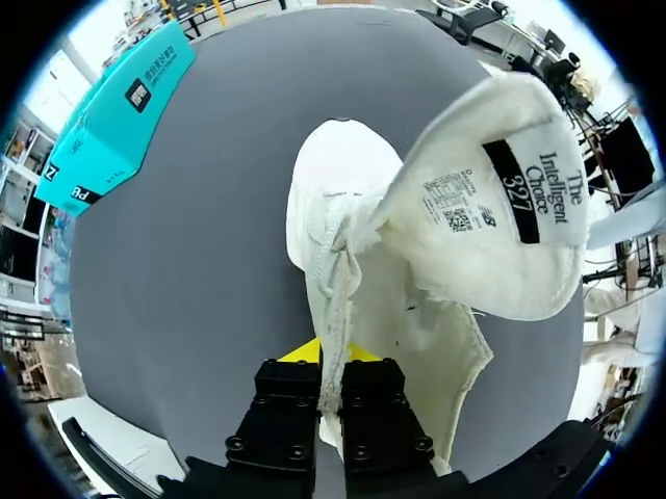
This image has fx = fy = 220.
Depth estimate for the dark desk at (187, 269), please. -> About 19.7 centimetres.
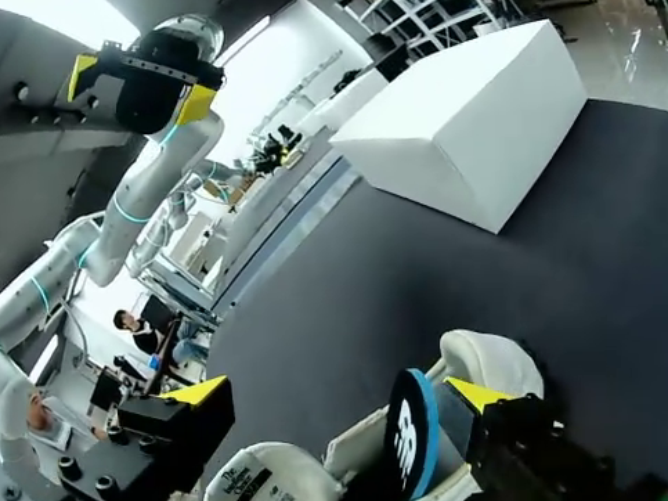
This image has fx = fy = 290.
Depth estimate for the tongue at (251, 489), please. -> About 12.1 centimetres.
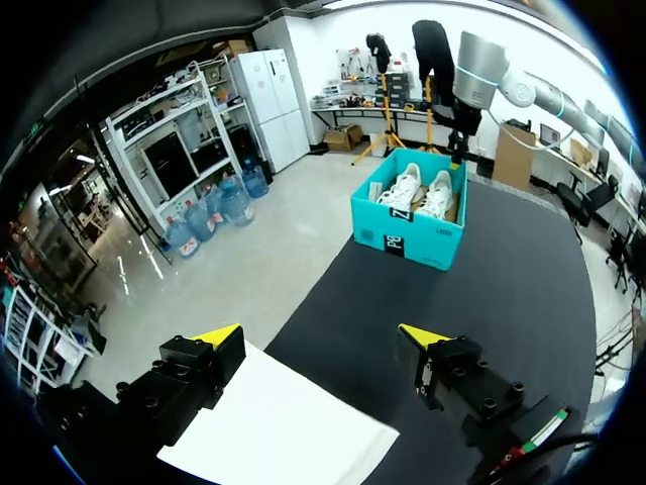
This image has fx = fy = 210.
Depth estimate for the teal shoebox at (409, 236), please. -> About 49.3 centimetres.
